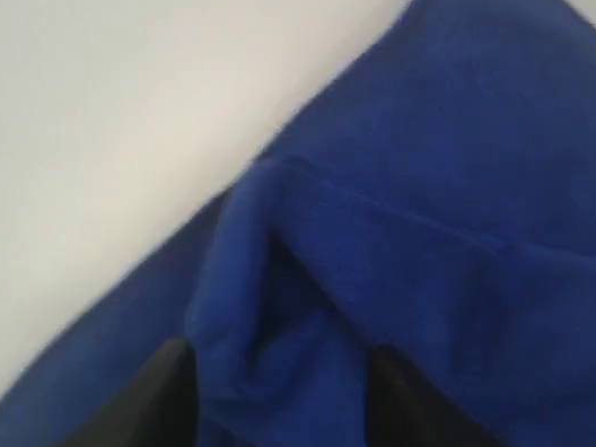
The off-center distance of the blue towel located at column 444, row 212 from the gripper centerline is 6.2 cm to the right.
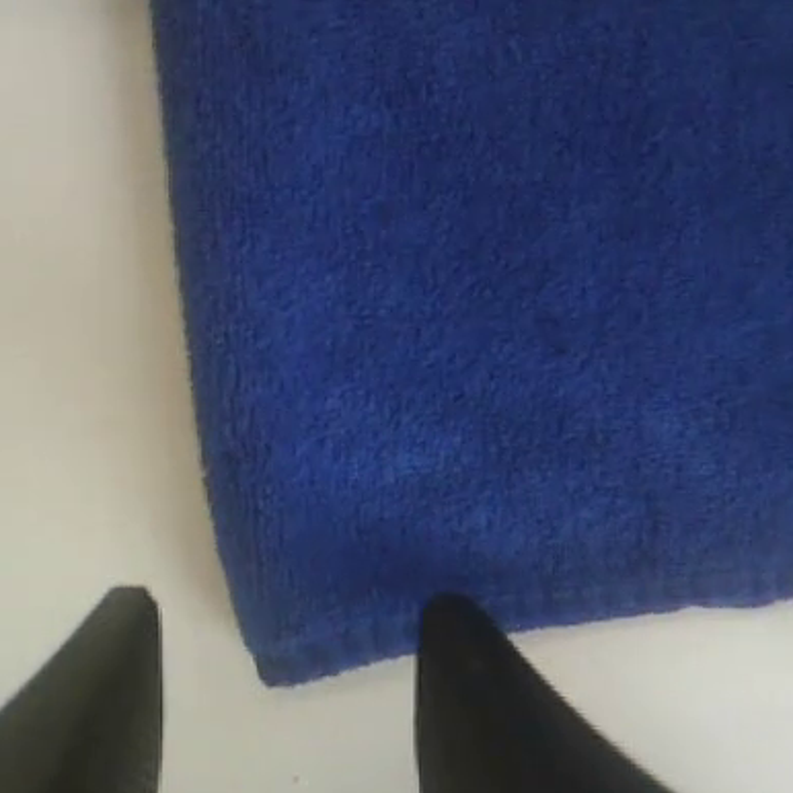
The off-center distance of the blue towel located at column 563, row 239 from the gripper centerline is 4.3 cm to the right.
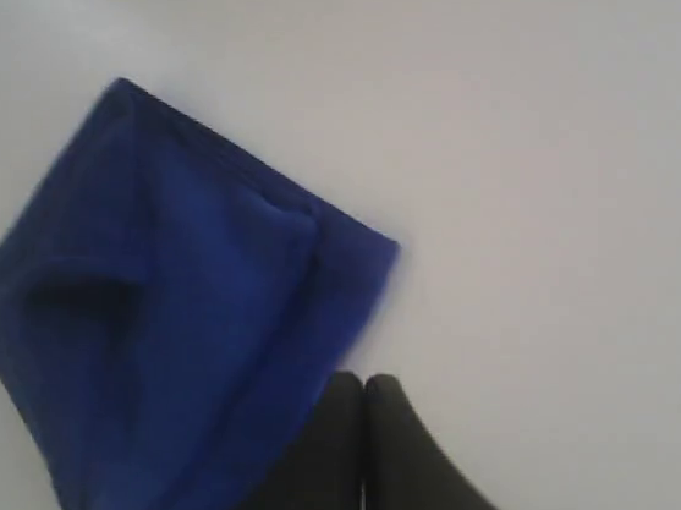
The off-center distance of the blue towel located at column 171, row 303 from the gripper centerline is 8.8 cm to the left.
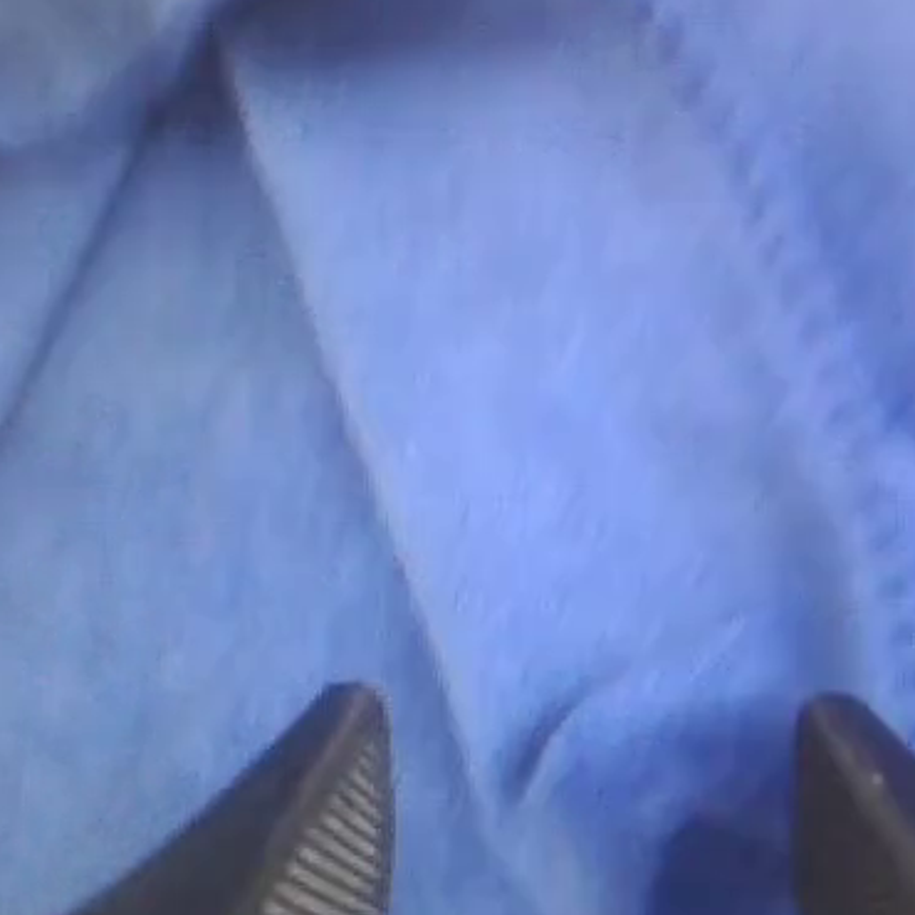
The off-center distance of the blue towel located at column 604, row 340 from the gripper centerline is 0.3 cm to the right.
